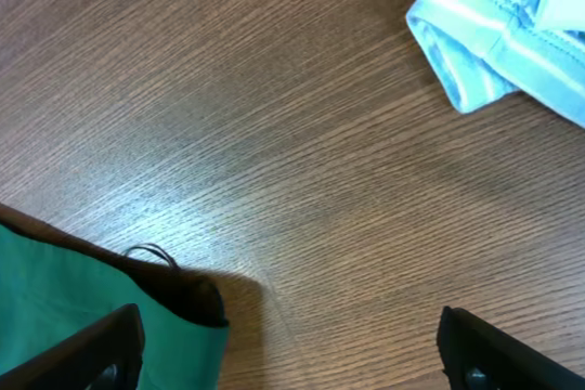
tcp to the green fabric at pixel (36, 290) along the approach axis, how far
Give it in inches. 5.0 inches.
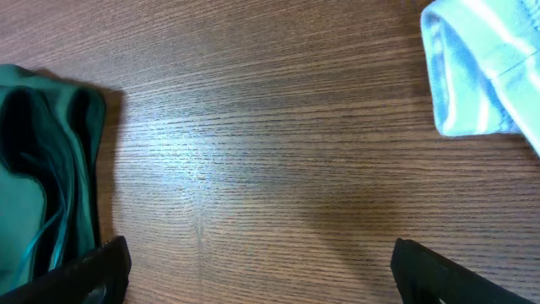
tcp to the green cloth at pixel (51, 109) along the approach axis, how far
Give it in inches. 3.9 inches.
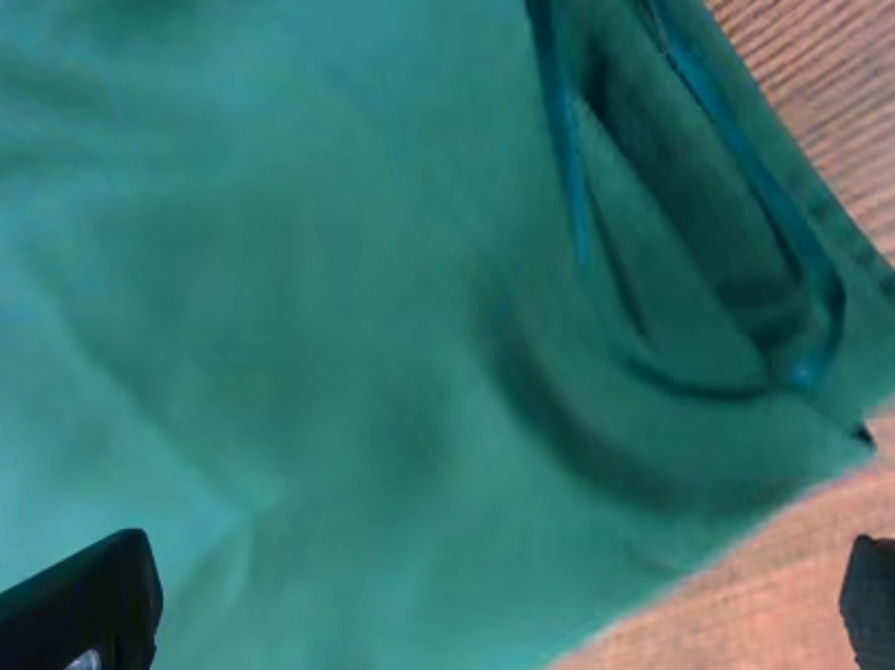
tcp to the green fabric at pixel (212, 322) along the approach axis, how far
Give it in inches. 2.9 inches.
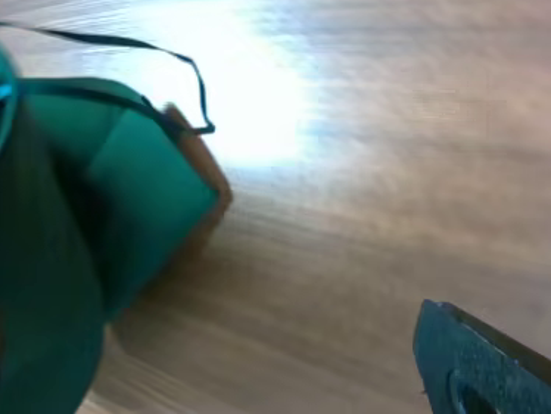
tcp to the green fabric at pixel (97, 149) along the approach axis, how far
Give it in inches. 9.6 inches.
